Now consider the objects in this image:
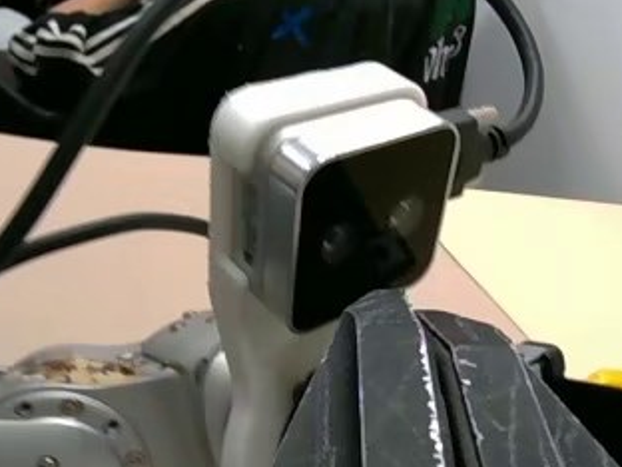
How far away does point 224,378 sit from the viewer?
210mm

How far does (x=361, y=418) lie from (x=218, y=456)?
0.16 m

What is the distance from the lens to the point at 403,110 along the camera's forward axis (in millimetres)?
166

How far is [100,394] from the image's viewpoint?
21.7 centimetres

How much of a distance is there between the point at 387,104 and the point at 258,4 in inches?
35.79

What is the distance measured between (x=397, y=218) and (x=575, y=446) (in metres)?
0.10

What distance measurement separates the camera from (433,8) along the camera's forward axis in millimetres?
1035

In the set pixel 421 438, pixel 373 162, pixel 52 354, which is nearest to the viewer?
pixel 421 438

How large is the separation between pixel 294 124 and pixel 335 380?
96mm

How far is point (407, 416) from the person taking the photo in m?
0.07

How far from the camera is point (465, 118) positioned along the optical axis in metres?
0.17

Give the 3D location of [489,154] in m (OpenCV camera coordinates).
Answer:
(0.044, -0.019, 0.193)

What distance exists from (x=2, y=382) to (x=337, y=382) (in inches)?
7.23

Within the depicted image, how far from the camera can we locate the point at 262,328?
0.18 m

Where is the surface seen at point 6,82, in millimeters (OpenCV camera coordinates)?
(-425, -211, 1141)

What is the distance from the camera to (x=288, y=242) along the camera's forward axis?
15.9cm

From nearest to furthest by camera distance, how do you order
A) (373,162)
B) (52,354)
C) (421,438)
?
(421,438) → (373,162) → (52,354)

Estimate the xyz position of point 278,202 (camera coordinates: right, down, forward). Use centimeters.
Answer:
(-0.6, -0.6, 15.8)

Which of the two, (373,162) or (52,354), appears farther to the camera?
(52,354)

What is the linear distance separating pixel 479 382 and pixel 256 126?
0.10 m

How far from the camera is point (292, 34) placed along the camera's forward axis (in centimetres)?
99.1

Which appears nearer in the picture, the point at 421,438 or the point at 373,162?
the point at 421,438
